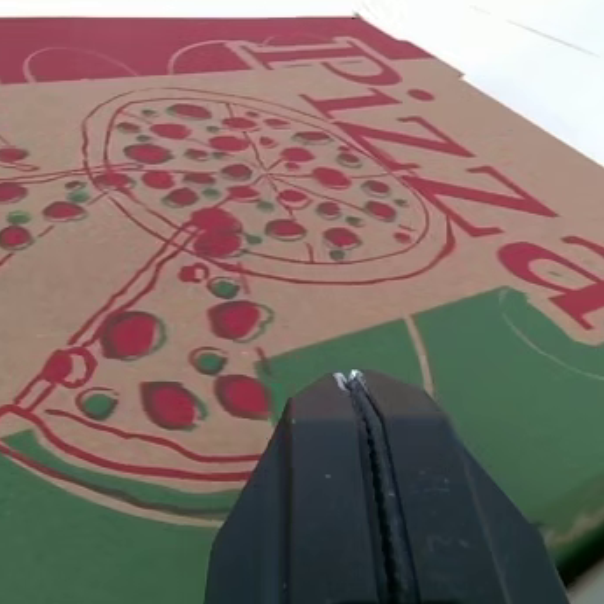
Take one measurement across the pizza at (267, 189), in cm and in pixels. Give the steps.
True size ≈ 9.3 cm
Endpoints: (84, 158), (443, 219)
Size in pixels = sqrt((443 - 84)^2 + (219 - 158)^2) = 364 px
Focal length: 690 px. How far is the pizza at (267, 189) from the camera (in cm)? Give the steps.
Depth = focal length * true size / size in pixels = 690 * 9.3 / 364 = 17.6 cm
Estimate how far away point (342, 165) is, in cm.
19.1
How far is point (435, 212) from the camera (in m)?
0.180
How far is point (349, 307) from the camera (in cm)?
14.5
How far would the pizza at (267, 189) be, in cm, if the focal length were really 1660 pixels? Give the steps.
Depth = focal length * true size / size in pixels = 1660 * 9.3 / 364 = 42.4 cm
